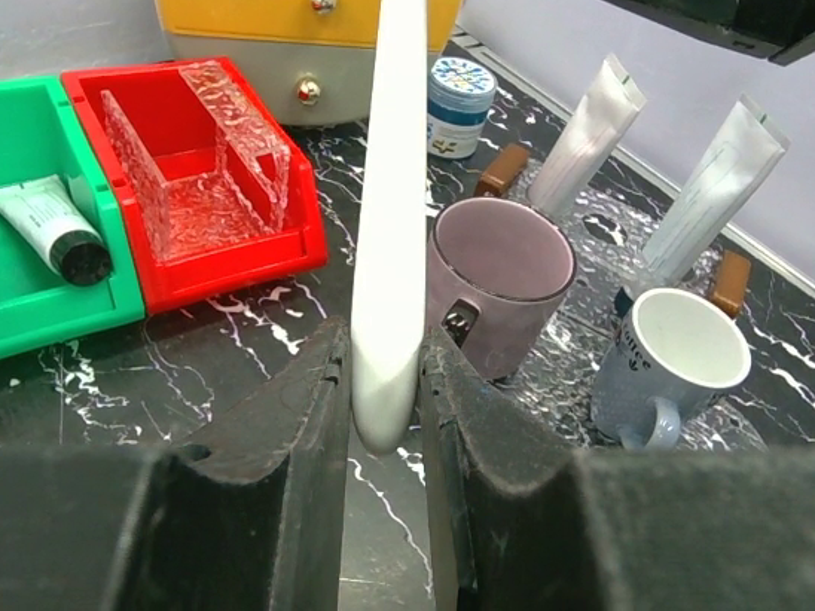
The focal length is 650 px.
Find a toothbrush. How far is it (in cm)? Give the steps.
Position in the image: (387, 298)
Opposite edges: (365, 174), (426, 175)
Apparent size = sqrt((426 - 365)^2 + (175 - 174)^2) = 61 px
Real size ≈ 1.3 cm
Depth = focal length * real size / apparent size = 650 * 1.3 / 61 = 13.9 cm
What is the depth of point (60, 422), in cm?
34.3
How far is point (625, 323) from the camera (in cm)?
36.2
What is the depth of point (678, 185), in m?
0.687
